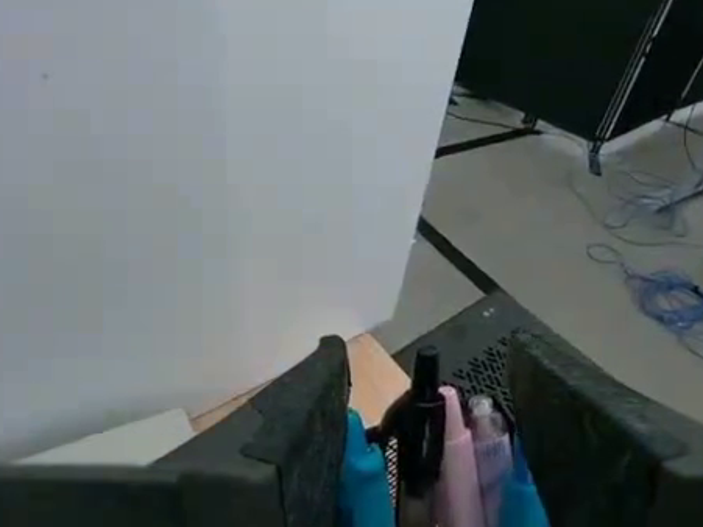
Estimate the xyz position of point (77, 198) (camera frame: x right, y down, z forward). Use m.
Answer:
(-0.070, -0.017, 0.134)

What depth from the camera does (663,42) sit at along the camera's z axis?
2163 mm

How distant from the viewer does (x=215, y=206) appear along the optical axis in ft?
0.530

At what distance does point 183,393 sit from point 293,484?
16.0cm

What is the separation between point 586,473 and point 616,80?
2.615 metres

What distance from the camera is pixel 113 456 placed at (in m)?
0.173

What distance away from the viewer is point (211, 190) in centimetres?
15.7

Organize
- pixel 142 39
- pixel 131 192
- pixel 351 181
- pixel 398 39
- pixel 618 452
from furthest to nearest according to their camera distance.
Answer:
1. pixel 351 181
2. pixel 398 39
3. pixel 131 192
4. pixel 142 39
5. pixel 618 452

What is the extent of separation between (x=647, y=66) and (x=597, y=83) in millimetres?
220

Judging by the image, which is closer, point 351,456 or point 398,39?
point 351,456

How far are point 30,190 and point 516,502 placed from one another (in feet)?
0.433

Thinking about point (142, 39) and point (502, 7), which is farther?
point (502, 7)

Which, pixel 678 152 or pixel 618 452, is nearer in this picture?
pixel 618 452

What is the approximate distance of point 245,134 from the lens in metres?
0.153

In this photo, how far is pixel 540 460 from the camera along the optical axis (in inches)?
3.40

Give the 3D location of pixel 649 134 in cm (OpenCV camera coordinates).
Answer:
(160.9, -69.4, 262.0)

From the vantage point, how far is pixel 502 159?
224.3 cm

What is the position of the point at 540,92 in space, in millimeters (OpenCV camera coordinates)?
(949, -856, 2478)

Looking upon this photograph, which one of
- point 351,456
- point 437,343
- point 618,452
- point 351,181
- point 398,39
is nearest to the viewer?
point 618,452

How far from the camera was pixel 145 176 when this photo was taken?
0.141 metres

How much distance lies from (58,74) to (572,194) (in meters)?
2.227

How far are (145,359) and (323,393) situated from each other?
0.127 m

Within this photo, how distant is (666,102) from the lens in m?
2.560
